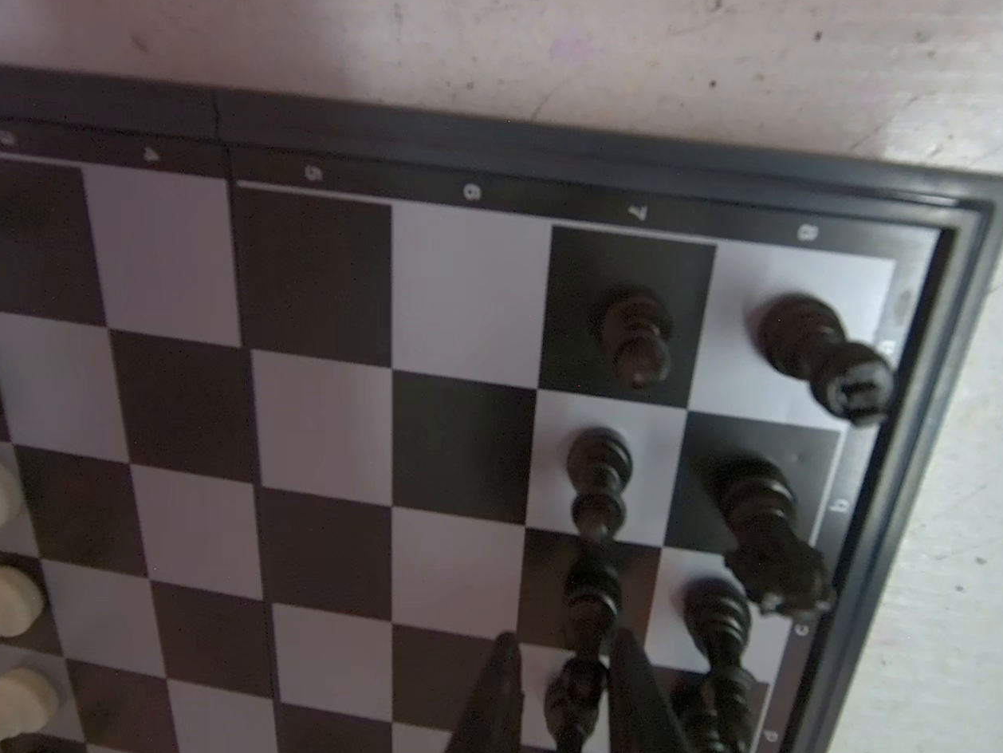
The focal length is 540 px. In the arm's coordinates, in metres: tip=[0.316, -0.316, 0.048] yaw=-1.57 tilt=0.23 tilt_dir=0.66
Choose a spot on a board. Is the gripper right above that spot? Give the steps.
Board: pixel (320, 407)
Going straight down, the gripper lands at: (564, 614)
Error right in the picture ≈ -0.047 m
Error up in the picture ≈ 0.039 m
Picture right, in the arm's axes = (cos(yaw), sin(yaw)) = (cos(-1.57), sin(-1.57)) = (0.001, -1.000)
Picture up, in the arm's axes = (-sin(yaw), cos(yaw)) = (1.000, 0.001)
Move = error right × picture right + error up × picture up = -0.047 × (0.001, -1.000) + 0.039 × (1.000, 0.001) = (0.039, 0.047) m
Goal = tip + move = (0.316, -0.316) + (0.039, 0.047) = (0.355, -0.269) m
Length of the move = √(0.039² + 0.047²) = 0.061 m
Lined up (within 0.02 m)? 0.061 ≥ 0.02, so no
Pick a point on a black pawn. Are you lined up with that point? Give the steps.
Black pawn: pixel (577, 694)
Going straight down, the gripper lands at: (564, 614)
Error right in the picture ≈ 0.003 m
Error up in the picture ≈ -0.013 m
Picture right, in the arm's axes = (cos(yaw), sin(yaw)) = (cos(-1.57), sin(-1.57)) = (0.001, -1.000)
Picture up, in the arm's axes = (-sin(yaw), cos(yaw)) = (1.000, 0.001)
Move = error right × picture right + error up × picture up = 0.003 × (0.001, -1.000) + (-0.013) × (1.000, 0.001) = (-0.013, -0.003) m
Goal = tip + move = (0.316, -0.316) + (-0.013, -0.003) = (0.303, -0.319) m
Length of the move = √((-0.013)² + (-0.003)²) = 0.013 m
Lined up (within 0.02 m)? 0.013 < 0.02, so yes
